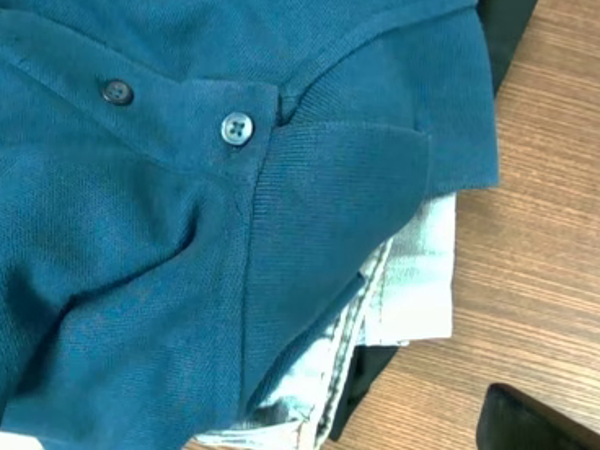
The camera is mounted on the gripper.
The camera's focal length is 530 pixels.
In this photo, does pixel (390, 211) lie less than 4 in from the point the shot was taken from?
no
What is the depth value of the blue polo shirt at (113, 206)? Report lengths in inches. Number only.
6.4
